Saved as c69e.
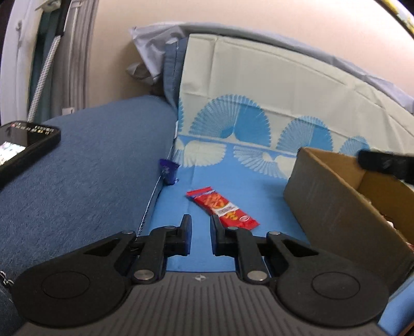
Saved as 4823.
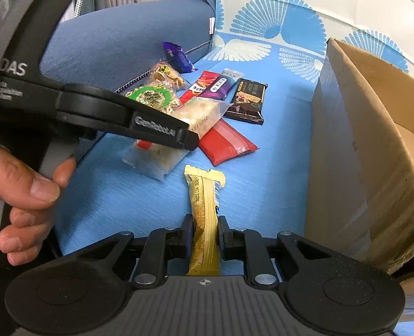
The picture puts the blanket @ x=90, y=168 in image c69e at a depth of 152 mm.
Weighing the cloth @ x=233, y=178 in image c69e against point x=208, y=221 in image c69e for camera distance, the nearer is point x=208, y=221 in image c69e.
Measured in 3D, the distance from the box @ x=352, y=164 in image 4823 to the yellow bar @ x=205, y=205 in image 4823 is 103 mm.
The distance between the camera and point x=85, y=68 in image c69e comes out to 685 mm.
